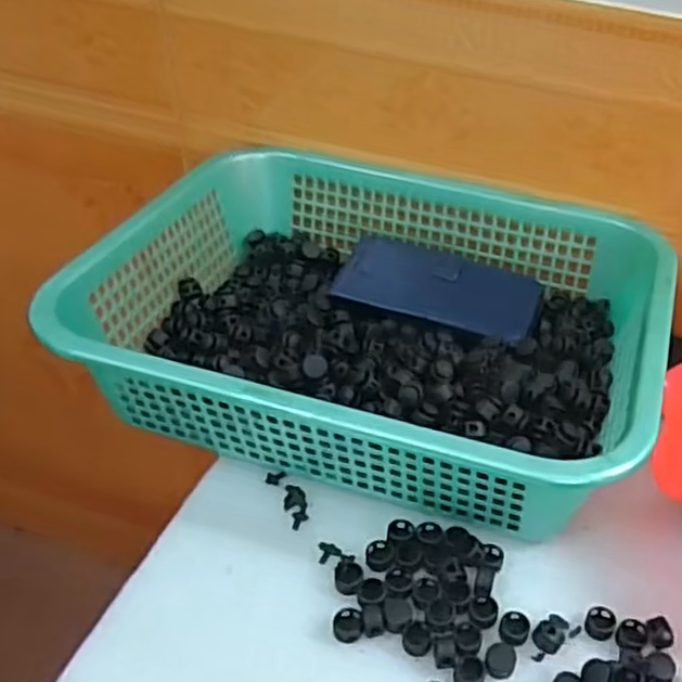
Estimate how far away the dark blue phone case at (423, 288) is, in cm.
61.0
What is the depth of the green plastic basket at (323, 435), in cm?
56.1
